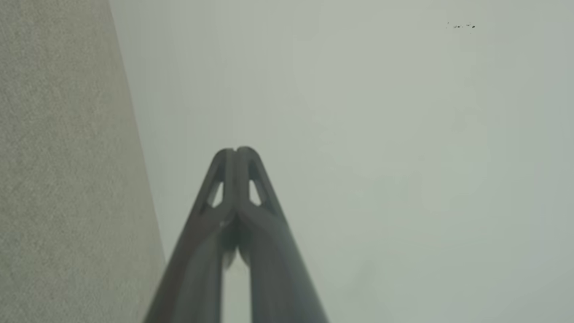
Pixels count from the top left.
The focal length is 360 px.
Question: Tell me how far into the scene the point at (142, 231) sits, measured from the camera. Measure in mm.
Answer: 376

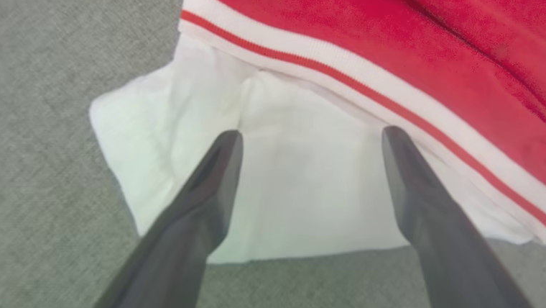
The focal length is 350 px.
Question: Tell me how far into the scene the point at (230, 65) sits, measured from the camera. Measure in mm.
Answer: 130

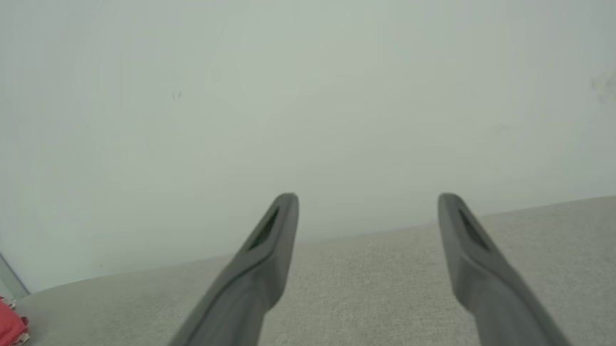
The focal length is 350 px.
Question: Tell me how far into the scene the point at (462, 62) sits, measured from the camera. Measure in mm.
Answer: 522

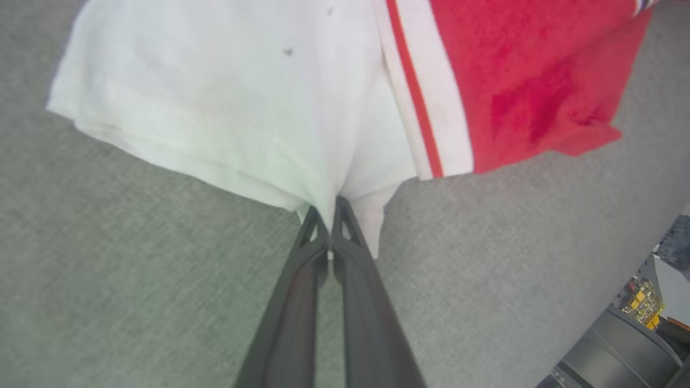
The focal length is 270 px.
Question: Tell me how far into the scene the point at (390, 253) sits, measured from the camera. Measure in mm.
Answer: 110

